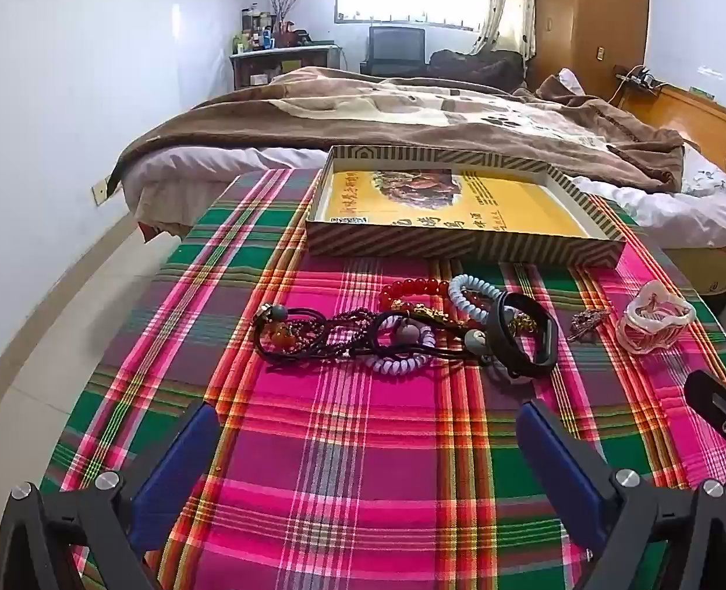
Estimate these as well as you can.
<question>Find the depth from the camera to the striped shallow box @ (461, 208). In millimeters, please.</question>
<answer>391mm</answer>
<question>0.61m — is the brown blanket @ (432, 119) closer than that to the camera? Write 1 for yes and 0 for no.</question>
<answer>0</answer>
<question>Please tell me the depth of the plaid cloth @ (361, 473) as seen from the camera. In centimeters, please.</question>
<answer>17.0cm</answer>
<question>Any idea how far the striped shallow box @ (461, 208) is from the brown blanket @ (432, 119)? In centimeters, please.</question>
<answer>70.3cm</answer>
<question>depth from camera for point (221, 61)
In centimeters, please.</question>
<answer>191.8cm</answer>
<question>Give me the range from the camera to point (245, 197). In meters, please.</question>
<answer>0.426m</answer>
